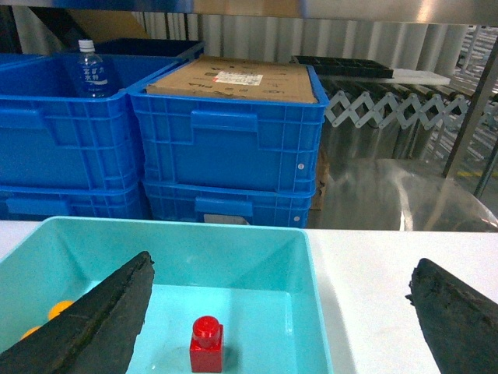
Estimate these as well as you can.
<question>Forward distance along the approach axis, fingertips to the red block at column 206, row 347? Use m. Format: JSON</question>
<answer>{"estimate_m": 0.106}</answer>
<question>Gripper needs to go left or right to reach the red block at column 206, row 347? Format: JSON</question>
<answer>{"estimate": "left"}</answer>
